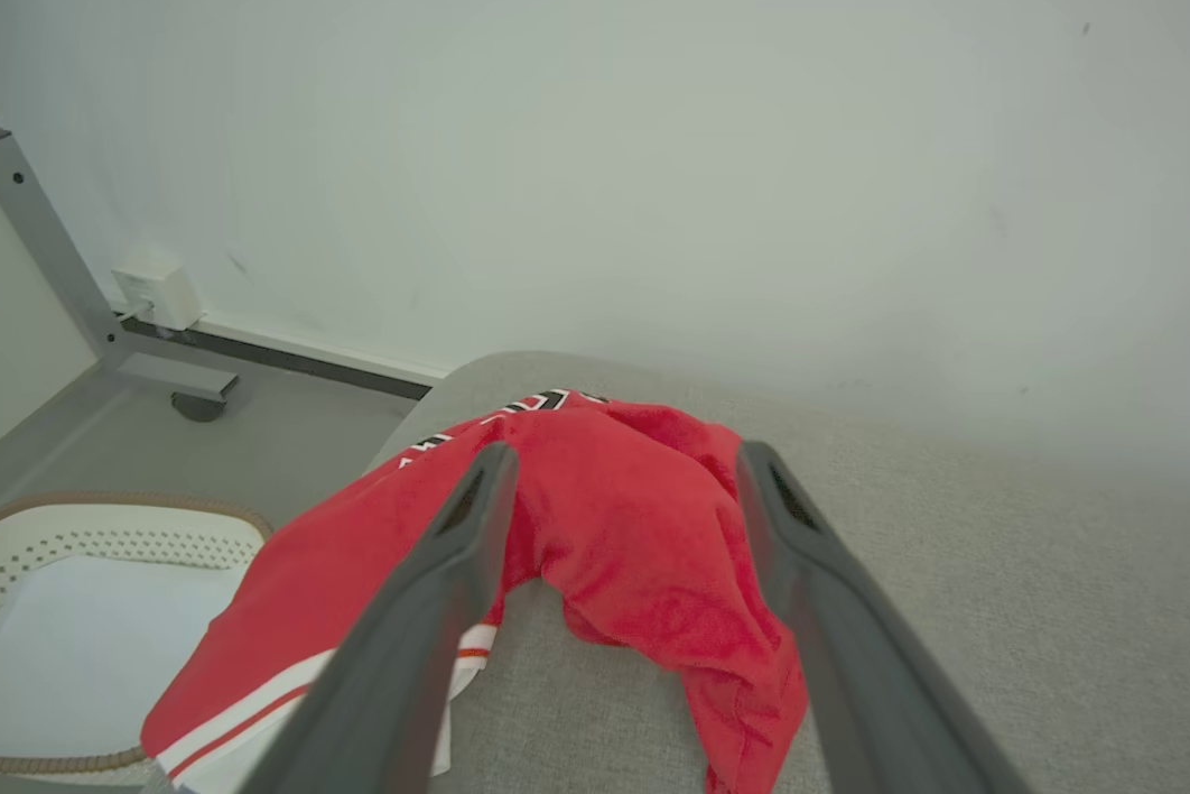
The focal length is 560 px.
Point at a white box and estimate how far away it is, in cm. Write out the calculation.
Pixel: (156, 295)
Edge pixels: (136, 249), (179, 330)
Size in pixels = √((179 - 136)² + (330 - 249)²) = 92 px
True size ≈ 12.5 cm
Distance = focal length · true size / size in pixels = 560 · 12.5 / 92 = 76.1 cm
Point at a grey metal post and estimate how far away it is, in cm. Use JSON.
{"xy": [43, 245], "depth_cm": 60.0}
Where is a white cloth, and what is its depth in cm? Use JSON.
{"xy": [43, 648], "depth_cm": 47.8}
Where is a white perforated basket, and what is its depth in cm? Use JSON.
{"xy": [65, 542], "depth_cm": 51.6}
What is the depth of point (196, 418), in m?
0.755
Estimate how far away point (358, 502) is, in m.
0.235
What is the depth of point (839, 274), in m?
0.572
